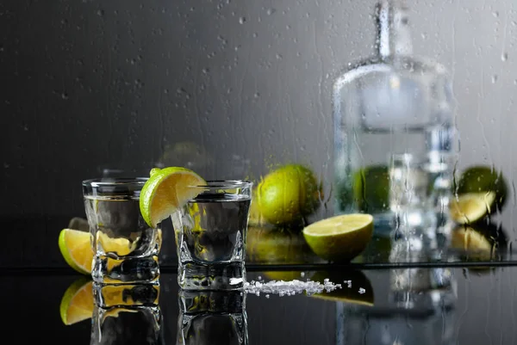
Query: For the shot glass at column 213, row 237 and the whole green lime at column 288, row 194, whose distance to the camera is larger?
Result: The whole green lime is more distant.
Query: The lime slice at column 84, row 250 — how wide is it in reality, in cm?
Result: Around 2.9 cm across.
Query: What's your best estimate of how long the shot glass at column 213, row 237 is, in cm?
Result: I'd guess 7.3 cm.
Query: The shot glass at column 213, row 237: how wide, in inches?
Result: Just about 1.9 in.
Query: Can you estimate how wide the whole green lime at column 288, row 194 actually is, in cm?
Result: Approximately 5.0 cm.
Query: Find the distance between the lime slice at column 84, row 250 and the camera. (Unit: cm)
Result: It's about 82.7 cm away.
